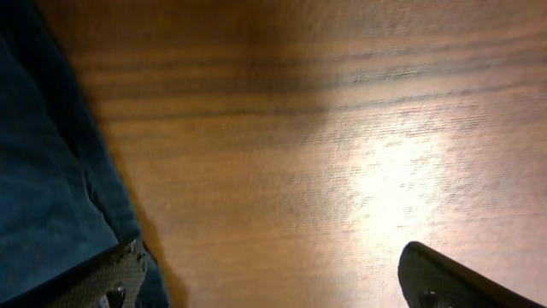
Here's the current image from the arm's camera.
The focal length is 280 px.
the dark navy garment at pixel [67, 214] horizontal offset from tool tip (meters; use signs: + is left) ... 0.10
TCP to the dark navy garment along tool axis (meters) ... 0.04
